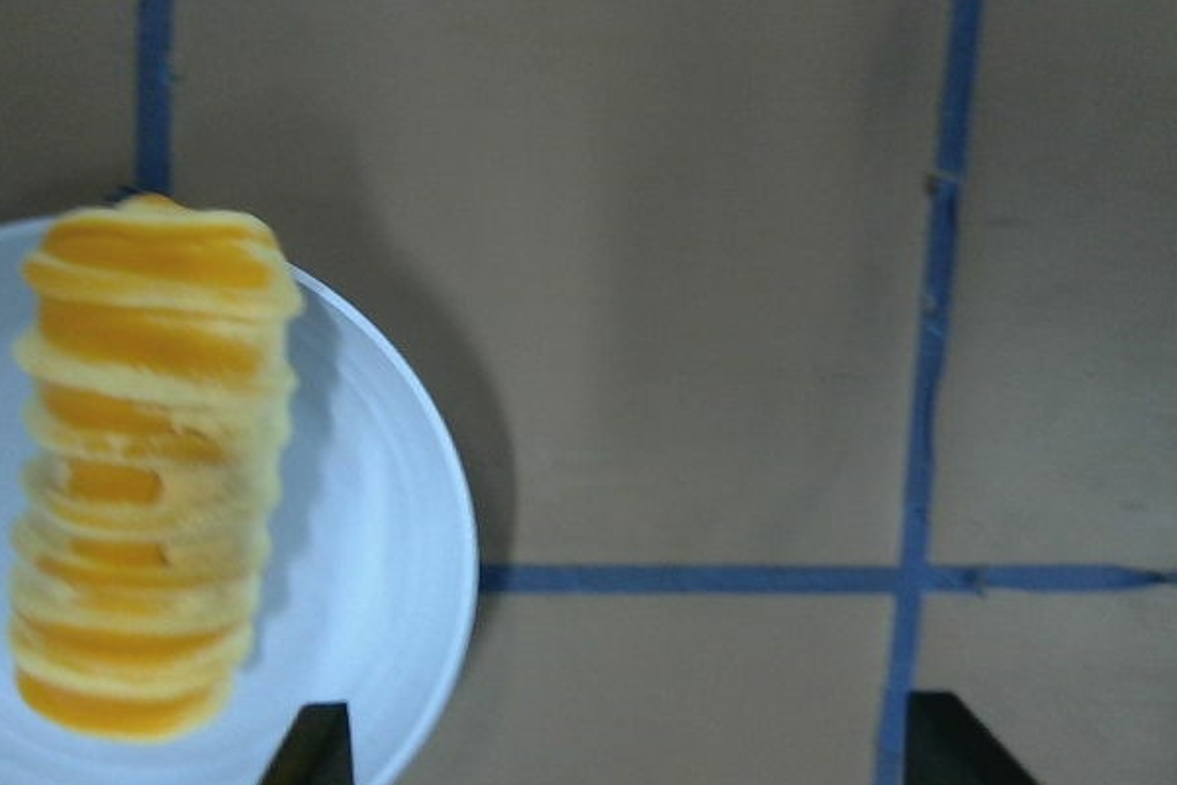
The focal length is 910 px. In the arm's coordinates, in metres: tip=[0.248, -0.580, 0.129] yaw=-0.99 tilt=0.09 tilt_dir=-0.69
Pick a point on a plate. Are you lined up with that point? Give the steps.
Plate: pixel (369, 584)
Spot straight below the gripper: (560, 542)
Gap right in the picture ≈ -0.062 m
Gap up in the picture ≈ -0.010 m
Picture right, in the arm's axes = (cos(yaw), sin(yaw)) = (cos(-0.99), sin(-0.99)) = (0.549, -0.836)
Picture up, in the arm's axes = (-sin(yaw), cos(yaw)) = (0.836, 0.549)
Move = gap right × picture right + gap up × picture up = -0.062 × (0.549, -0.836) + (-0.010) × (0.836, 0.549) = (-0.042, 0.046) m
Goal = tip + move = (0.248, -0.580) + (-0.042, 0.046) = (0.206, -0.534) m
Distance to move = √((-0.042)² + 0.046²) = 0.062 m
Lined up (within 0.02 m)? 0.062 ≥ 0.02, so no
